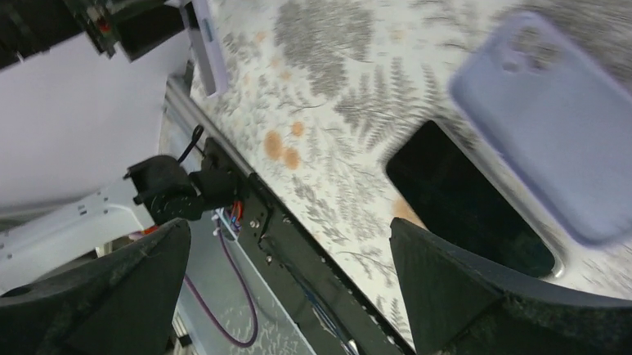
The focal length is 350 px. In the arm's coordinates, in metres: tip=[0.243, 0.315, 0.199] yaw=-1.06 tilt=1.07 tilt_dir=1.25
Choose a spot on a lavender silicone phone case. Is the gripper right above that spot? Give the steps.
Lavender silicone phone case: pixel (544, 104)
Going straight down, the gripper lands at: (482, 178)
Offset right in the picture ≈ 0.033 m
Offset up in the picture ≈ 0.053 m
Picture right, in the arm's axes = (cos(yaw), sin(yaw)) = (cos(-1.06), sin(-1.06)) = (0.489, -0.872)
Picture up, in the arm's axes = (-sin(yaw), cos(yaw)) = (0.872, 0.489)
Move = offset right × picture right + offset up × picture up = 0.033 × (0.489, -0.872) + 0.053 × (0.872, 0.489) = (0.062, -0.003) m
Target = tip + move = (0.243, 0.315) + (0.062, -0.003) = (0.305, 0.312) m
Length of the move = √(0.062² + (-0.003)²) = 0.062 m
Lined up (within 0.02 m)? 0.062 ≥ 0.02, so no
